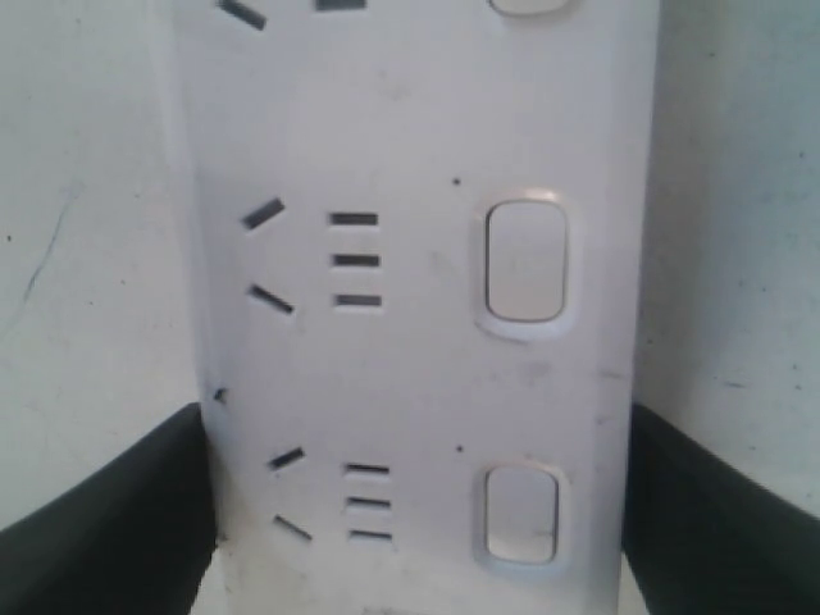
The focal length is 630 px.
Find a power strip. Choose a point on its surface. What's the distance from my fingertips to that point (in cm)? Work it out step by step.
Where the fingertips would meet: pixel (416, 447), depth ≈ 12.0 cm
Power strip: pixel (411, 176), depth ≈ 7.7 cm
Ahead = object depth - fingertip depth = 7.7 - 12.0 = -4.3 cm
Right of the fingertips ≈ -0.1 cm
Down from the fingertips ≈ -4.5 cm
Total distance = sqrt(ahead^2 + right^2 + down^2) = sqrt((-4.3)^2 + (-0.1)^2 + (-4.5)^2) = 6.2 cm
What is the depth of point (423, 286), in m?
0.081
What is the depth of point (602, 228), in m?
0.076
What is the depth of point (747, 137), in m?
0.094
